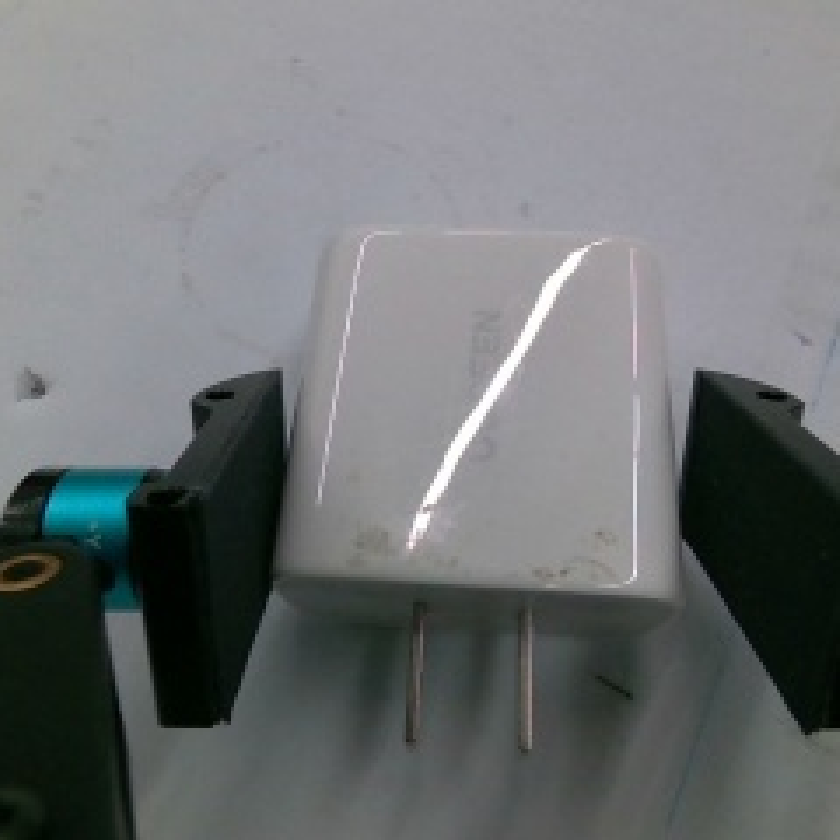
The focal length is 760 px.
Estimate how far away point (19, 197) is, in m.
0.14
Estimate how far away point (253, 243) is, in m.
0.14
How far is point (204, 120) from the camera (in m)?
0.15
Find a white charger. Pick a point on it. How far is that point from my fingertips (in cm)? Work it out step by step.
Where the fingertips would meet: pixel (485, 470), depth ≈ 11.4 cm
White charger: pixel (477, 509), depth ≈ 7.9 cm
Ahead = object depth − fingertip depth = 7.9 − 11.4 = -3.5 cm
Right of the fingertips ≈ -0.4 cm
Down from the fingertips ≈ 0.2 cm
Straight-line distance = √(ahead² + right² + down²) = √((-3.5)² + (-0.4)² + 0.2²) = 3.5 cm
